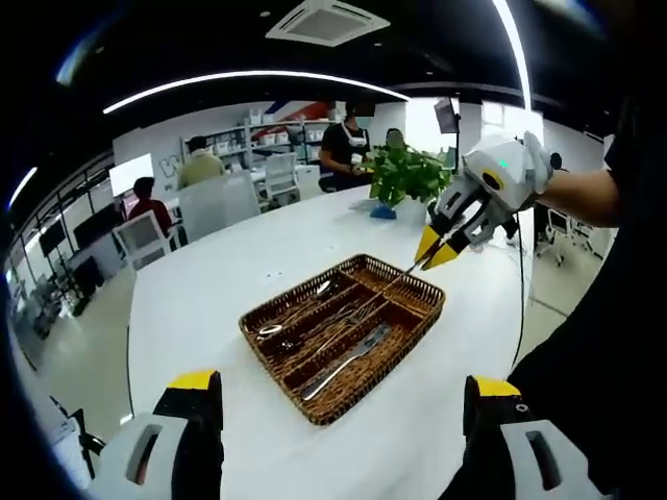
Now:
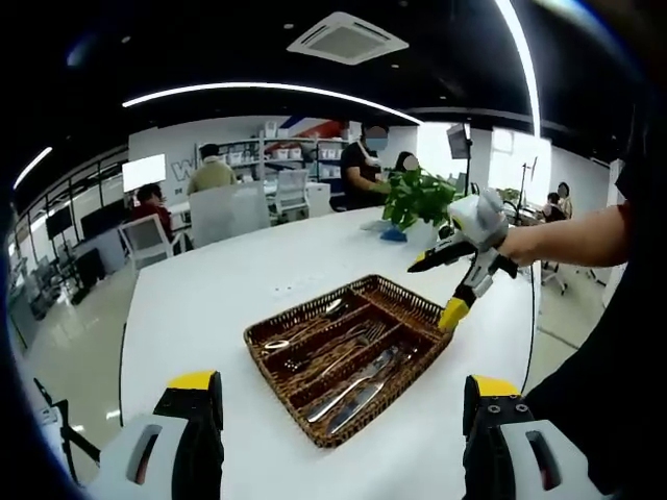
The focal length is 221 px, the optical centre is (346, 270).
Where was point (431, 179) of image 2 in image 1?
[417, 156]
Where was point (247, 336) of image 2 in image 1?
[242, 324]
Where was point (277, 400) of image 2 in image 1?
[274, 382]
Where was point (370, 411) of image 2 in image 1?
[359, 388]
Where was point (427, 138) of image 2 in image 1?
[415, 113]
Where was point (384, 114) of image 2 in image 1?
[369, 92]
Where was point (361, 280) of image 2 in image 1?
[349, 261]
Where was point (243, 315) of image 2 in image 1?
[236, 304]
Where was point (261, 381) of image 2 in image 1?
[257, 365]
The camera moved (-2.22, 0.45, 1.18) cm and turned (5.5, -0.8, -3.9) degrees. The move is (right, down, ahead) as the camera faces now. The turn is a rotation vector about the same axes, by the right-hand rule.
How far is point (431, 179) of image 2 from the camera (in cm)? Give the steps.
Match in image 1: (417, 156)
Lens distortion: too large to triangulate
Depth by eye: about 72.8 cm
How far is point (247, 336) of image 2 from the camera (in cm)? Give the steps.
Match in image 1: (242, 324)
Lens distortion: too large to triangulate
Depth by eye: about 35.3 cm
